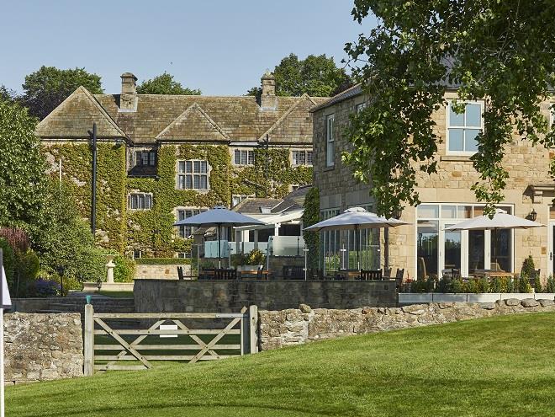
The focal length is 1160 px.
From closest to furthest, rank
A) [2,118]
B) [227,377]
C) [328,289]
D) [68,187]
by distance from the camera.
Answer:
[227,377] → [328,289] → [2,118] → [68,187]

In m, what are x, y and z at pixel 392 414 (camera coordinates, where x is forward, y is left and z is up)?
(15.88, -1.57, -2.81)

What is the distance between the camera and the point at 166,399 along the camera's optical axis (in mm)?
18093

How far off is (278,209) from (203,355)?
25968mm

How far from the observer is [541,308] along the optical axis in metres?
24.5

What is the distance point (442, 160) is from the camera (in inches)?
1360

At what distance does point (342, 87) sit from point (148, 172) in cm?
1249

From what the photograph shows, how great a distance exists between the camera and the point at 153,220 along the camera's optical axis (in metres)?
66.9

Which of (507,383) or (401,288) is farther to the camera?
(401,288)

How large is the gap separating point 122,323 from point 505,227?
11.3 m

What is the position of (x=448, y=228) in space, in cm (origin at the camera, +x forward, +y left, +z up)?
(3341, -494, -58)

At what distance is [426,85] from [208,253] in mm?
16601

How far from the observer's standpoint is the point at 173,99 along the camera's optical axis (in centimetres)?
7316

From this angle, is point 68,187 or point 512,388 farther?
point 68,187

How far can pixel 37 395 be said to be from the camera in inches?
792

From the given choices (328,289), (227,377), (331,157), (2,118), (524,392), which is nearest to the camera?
(524,392)

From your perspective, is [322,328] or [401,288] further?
[401,288]

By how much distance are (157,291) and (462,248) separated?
362 inches

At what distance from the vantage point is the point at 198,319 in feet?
103

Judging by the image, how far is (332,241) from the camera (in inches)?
1515

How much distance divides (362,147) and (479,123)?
13.4 m

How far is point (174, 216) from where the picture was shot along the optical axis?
67.3m

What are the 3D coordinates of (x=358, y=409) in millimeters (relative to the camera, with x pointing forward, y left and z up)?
(16232, -1137, -2815)
